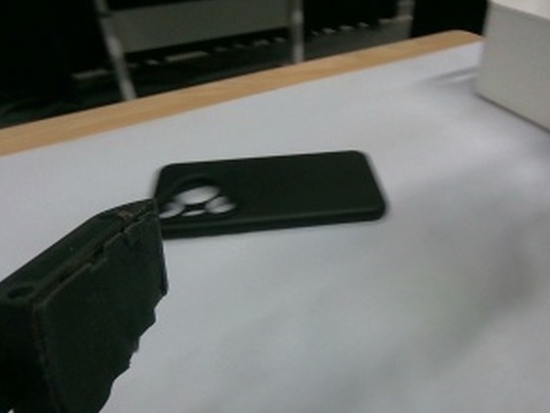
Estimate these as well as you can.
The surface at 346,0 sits 231 cm from the camera.
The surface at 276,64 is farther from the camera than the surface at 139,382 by 190 cm.
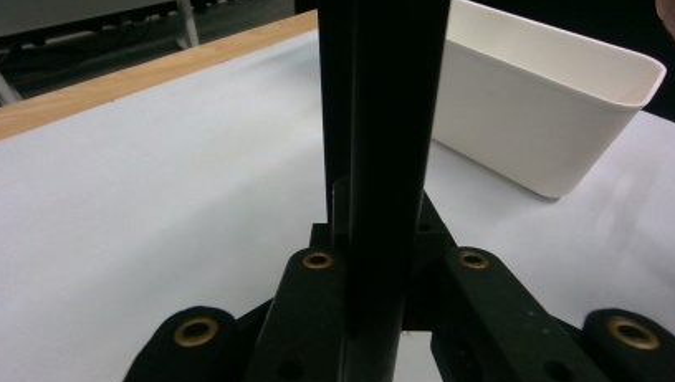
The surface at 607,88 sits 29 cm from the camera.
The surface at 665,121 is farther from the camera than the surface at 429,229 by 31 cm.
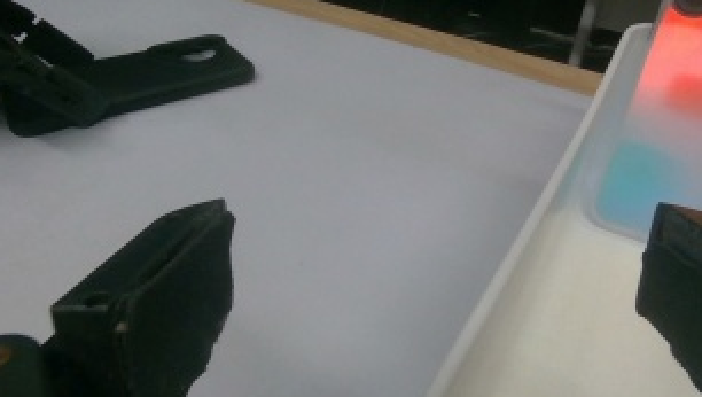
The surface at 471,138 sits 33 cm from the camera.
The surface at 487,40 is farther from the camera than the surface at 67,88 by 167 cm.
